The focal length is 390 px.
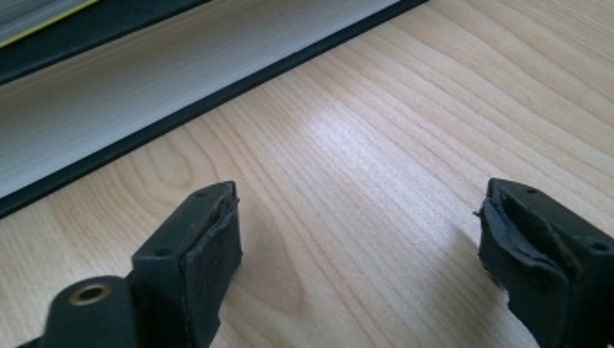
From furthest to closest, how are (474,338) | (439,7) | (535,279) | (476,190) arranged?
(439,7), (476,190), (474,338), (535,279)

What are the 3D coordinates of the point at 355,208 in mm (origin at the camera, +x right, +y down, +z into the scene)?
(14, 10, 112)

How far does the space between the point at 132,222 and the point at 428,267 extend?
0.084 meters

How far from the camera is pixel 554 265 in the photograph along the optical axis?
64 mm

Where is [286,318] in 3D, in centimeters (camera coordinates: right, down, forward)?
(-0.5, 3.7, 9.7)

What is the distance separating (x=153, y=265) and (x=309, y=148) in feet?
0.231

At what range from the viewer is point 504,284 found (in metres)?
0.076

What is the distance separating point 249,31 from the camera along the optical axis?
0.126 metres

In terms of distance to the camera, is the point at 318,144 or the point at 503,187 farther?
the point at 318,144

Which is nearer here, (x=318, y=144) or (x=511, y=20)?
(x=318, y=144)

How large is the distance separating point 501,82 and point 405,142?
45 millimetres

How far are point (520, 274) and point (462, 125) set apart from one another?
66mm

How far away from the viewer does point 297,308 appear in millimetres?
99

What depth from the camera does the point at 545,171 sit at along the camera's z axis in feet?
0.377

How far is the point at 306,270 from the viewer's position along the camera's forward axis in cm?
10.3

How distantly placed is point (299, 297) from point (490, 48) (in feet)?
0.378

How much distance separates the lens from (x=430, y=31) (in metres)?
0.148

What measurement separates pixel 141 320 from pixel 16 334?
0.206ft

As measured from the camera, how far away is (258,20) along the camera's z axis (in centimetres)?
12.5

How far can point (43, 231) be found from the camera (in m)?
0.113

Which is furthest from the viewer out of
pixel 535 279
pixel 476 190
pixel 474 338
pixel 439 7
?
pixel 439 7

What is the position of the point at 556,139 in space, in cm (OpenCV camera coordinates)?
(8.1, -1.1, 12.1)
